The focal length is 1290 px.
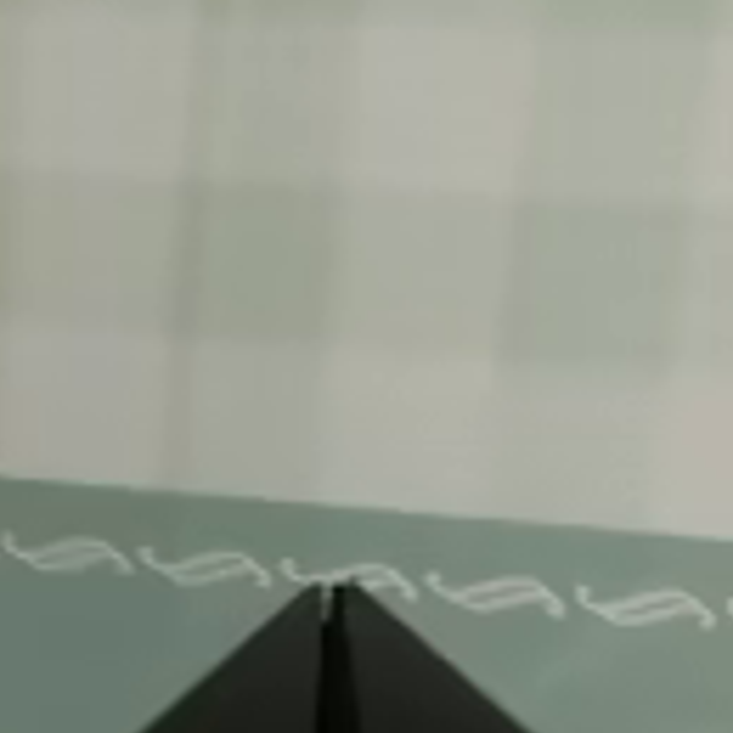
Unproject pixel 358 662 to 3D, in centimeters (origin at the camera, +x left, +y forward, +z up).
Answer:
(0.1, 16.3, -3.7)

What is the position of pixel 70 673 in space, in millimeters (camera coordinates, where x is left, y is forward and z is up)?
(76, 331, -79)

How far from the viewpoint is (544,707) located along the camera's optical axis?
0.323m

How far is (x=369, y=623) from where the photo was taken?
17.7 cm

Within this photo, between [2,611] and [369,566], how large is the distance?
0.096 m

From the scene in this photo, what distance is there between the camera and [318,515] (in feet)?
1.053

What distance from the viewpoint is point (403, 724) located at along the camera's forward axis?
0.143 meters

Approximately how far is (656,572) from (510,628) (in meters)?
0.038

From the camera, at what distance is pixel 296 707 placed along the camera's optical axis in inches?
5.84

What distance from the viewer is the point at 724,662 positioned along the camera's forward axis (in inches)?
12.51

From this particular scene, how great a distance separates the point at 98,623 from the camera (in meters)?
0.329

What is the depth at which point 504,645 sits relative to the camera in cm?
32.2

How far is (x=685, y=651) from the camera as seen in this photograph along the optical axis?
12.52 inches

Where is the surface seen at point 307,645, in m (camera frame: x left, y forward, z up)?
(0.008, 0.168, -0.036)
